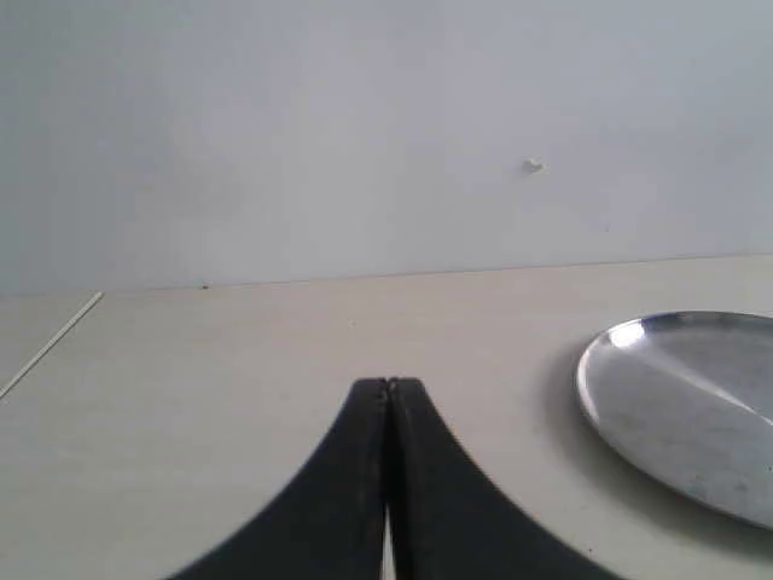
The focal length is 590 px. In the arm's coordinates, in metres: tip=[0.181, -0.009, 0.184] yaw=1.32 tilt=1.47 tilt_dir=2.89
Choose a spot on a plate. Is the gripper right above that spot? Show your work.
Plate: at (689, 405)
Going straight down, the gripper lands: below the picture
Error right in the picture ≈ 0.214 m
Error up in the picture ≈ 0.262 m
Picture right, in the arm's axes = (cos(yaw), sin(yaw)) = (cos(1.32), sin(1.32)) = (0.248, 0.969)
Picture up, in the arm's axes = (-sin(yaw), cos(yaw)) = (-0.969, 0.248)
Move = error right × picture right + error up × picture up = 0.214 × (0.248, 0.969) + 0.262 × (-0.969, 0.248) = (-0.201, 0.272) m
Target = tip + move = (0.181, -0.009) + (-0.201, 0.272) = (-0.020, 0.263) m
Distance to move = √((-0.201)² + 0.272²) = 0.338 m
Lined up (within 0.02 m)? 0.338 ≥ 0.02, so no
